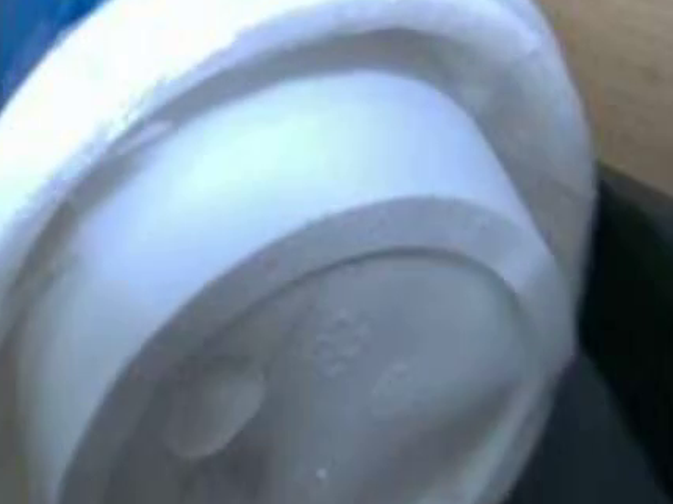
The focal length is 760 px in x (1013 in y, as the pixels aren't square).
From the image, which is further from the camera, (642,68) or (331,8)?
(642,68)

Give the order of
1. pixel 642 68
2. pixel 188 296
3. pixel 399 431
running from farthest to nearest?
pixel 642 68, pixel 399 431, pixel 188 296

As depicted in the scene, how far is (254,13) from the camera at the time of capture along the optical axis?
0.262 ft

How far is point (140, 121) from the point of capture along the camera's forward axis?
7.7 centimetres

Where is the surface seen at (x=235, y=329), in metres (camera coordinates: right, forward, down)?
(-0.011, 0.084, 0.006)

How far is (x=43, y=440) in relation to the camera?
3.27 inches

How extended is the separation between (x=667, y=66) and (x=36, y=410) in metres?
0.192

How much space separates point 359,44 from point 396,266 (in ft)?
0.065

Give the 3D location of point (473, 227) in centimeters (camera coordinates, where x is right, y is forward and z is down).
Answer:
(1.5, 8.9, -0.2)

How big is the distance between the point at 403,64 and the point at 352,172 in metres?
0.017

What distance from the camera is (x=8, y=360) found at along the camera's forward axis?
0.084m

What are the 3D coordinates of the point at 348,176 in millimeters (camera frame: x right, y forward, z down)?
(1, 82, -6)

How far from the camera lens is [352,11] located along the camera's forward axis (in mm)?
85

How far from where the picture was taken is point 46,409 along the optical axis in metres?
0.082

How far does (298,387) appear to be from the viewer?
0.304 feet

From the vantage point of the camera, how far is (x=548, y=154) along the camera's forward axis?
0.107 metres

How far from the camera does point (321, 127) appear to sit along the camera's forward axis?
0.084 m

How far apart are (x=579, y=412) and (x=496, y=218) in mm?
82

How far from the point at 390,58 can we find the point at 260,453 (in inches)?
1.55

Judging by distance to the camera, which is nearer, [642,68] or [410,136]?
[410,136]

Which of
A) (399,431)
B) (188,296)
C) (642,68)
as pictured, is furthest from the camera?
(642,68)

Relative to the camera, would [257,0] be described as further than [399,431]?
No
